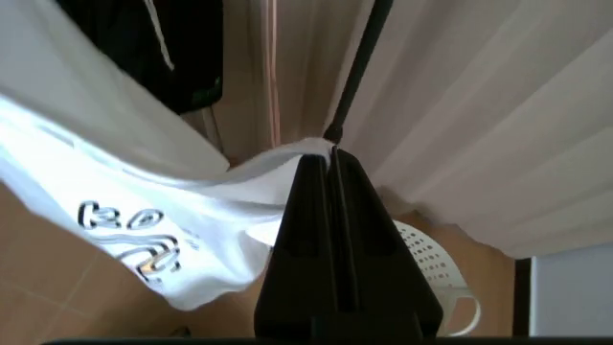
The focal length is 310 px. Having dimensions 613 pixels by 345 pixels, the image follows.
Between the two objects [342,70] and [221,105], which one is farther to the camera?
[221,105]

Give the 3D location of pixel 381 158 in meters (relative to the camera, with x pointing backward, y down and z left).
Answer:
(-1.052, -0.043, -0.258)

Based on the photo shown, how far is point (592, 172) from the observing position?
76.7 cm

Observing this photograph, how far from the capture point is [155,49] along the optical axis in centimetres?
60.8

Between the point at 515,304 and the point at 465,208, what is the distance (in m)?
0.531

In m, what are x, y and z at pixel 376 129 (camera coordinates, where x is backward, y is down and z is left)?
(-0.959, -0.127, -0.221)

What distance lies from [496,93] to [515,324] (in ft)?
3.519

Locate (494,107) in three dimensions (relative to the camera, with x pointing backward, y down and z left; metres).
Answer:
(-0.703, -0.144, -0.430)

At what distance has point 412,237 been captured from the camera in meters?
1.080

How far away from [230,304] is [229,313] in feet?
0.110

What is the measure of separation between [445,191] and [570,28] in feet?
2.107

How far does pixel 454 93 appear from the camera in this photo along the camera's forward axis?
0.718m

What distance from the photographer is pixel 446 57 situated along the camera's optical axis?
640 mm

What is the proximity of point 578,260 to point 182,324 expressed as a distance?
1.429 meters

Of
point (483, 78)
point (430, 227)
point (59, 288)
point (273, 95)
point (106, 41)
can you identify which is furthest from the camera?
point (430, 227)

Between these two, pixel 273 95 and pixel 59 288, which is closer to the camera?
pixel 273 95

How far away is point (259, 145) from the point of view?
4.066 feet

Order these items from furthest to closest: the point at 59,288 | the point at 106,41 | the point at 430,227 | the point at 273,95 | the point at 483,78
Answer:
the point at 430,227, the point at 59,288, the point at 273,95, the point at 483,78, the point at 106,41

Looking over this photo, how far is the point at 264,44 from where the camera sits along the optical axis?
745mm

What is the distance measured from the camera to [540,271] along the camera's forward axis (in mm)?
1223

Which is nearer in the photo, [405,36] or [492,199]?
[405,36]

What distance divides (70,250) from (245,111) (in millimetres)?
878

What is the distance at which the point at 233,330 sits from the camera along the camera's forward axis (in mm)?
1126
